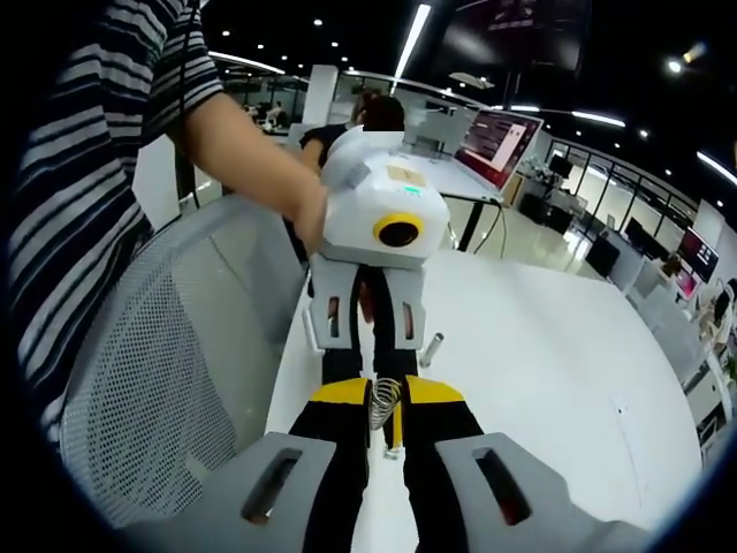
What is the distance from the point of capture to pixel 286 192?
0.195 meters

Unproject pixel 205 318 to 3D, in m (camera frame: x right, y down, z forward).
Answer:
(-0.177, 0.046, 0.204)

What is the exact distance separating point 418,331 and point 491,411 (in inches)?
7.95

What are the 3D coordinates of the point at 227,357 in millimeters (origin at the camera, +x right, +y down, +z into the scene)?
(-165, 92, 220)

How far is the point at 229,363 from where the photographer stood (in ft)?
0.725

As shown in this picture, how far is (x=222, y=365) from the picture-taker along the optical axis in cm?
21.1

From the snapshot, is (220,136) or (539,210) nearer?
(220,136)

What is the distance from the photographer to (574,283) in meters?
0.604

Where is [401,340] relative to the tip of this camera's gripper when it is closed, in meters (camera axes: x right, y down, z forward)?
(0.012, -0.018, 0.032)

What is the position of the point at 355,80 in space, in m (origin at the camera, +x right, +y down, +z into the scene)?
(-0.504, -4.387, 4.245)

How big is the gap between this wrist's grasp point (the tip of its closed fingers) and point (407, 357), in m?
0.033

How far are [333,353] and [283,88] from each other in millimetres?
6177

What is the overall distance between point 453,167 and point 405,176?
705 mm

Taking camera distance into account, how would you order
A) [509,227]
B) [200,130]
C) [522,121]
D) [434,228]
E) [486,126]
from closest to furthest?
[434,228] < [200,130] < [522,121] < [486,126] < [509,227]

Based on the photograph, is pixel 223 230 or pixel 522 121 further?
pixel 522 121

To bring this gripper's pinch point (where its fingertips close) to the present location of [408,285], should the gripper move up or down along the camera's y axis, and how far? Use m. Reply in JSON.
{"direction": "up", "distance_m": 0.054}

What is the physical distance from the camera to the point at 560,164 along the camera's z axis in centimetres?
327.8

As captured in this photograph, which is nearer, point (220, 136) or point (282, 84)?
point (220, 136)

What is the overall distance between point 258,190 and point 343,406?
199mm

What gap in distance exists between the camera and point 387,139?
0.130 meters

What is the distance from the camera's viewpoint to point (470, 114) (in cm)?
441.9

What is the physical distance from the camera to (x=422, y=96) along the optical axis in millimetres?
4386

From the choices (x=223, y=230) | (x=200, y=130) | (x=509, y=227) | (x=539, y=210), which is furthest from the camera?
(x=539, y=210)

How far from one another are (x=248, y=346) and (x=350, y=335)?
0.182 meters

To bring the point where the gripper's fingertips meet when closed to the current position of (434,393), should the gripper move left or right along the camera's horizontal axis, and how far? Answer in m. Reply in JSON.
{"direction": "right", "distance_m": 0.019}

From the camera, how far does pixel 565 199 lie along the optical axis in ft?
11.909

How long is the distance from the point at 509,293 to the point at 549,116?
605.0 centimetres
